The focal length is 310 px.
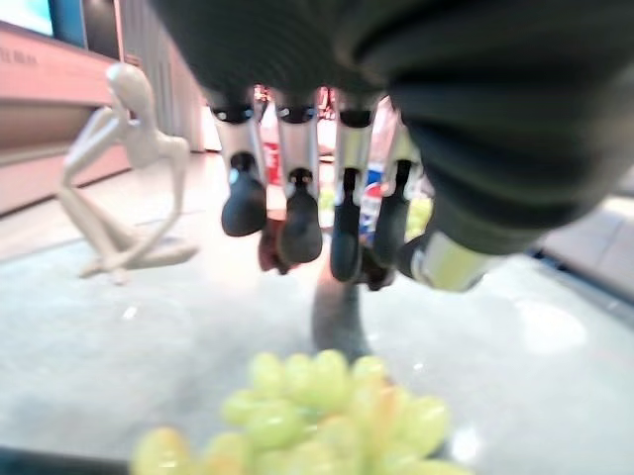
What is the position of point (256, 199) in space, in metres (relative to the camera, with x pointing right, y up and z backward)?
(-0.027, 0.023, -0.123)

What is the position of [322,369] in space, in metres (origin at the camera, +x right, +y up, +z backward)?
(0.000, -0.034, -0.094)

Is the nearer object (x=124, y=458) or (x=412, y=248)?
(x=412, y=248)

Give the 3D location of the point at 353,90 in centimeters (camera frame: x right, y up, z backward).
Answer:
(0.8, 4.4, -8.2)

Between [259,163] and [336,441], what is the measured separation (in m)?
0.106

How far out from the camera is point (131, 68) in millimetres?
265

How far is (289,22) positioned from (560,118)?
49 mm

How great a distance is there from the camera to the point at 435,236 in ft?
0.245

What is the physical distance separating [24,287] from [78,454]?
0.180 metres

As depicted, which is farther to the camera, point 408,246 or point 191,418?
point 191,418

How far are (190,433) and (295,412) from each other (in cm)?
11.8

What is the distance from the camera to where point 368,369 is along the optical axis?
0.334 feet

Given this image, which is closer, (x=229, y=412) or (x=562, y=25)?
(x=562, y=25)

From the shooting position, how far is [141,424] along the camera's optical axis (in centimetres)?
16.7

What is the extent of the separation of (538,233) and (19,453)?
230 millimetres

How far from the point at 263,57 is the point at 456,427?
0.664ft

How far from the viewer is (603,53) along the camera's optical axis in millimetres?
36

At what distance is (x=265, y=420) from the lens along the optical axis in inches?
3.10

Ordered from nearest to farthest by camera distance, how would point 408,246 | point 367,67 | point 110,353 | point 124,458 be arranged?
1. point 367,67
2. point 408,246
3. point 124,458
4. point 110,353

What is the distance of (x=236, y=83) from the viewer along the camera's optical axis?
0.079 m

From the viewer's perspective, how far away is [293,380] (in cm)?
9.1

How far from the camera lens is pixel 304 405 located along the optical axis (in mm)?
83

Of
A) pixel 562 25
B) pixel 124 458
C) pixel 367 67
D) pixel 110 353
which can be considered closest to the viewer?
pixel 562 25
